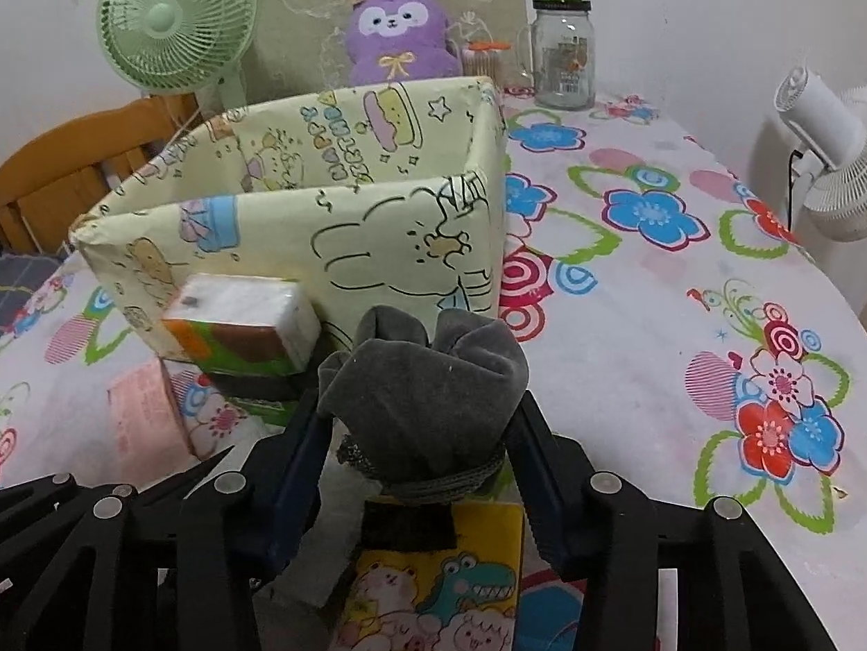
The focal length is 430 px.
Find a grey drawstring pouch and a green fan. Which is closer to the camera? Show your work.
Grey drawstring pouch: at (424, 379), depth ≈ 9.7 cm
Green fan: at (178, 19), depth ≈ 34.5 cm
Comparison: 9.7 < 34.5
Answer: grey drawstring pouch
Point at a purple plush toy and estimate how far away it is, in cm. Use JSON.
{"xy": [397, 32], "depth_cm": 45.7}
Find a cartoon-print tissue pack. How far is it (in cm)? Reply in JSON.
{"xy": [428, 615], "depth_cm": 9.3}
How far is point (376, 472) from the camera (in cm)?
11.2
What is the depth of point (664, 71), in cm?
52.6
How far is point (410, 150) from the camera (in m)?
0.259
